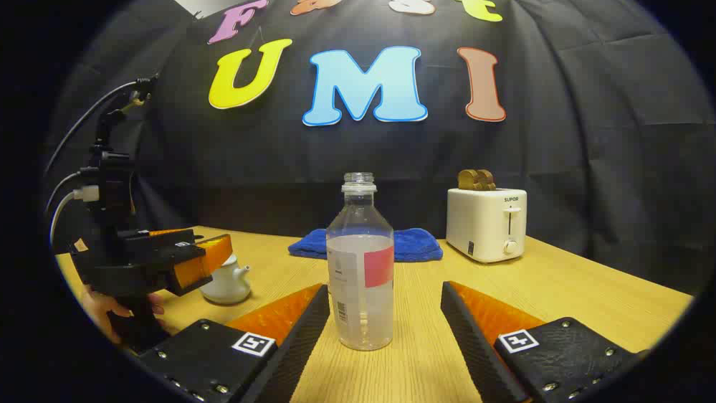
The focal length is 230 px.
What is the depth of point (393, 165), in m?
0.599
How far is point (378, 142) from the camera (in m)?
0.594
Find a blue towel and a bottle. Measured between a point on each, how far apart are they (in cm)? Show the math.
Blue towel: pixel (418, 248), depth ≈ 49.5 cm
Bottle: pixel (360, 231), depth ≈ 17.1 cm
Gap in the image plane ≈ 14.8 cm
Depth gap = 49.5 − 17.1 = 32.4 cm
Distance = √(gap in the image plane² + depth gap²) = √(14.8² + 32.4²) = 35.6 cm
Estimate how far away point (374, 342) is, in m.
0.176
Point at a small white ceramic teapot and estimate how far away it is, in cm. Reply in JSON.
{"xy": [226, 291], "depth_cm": 22.3}
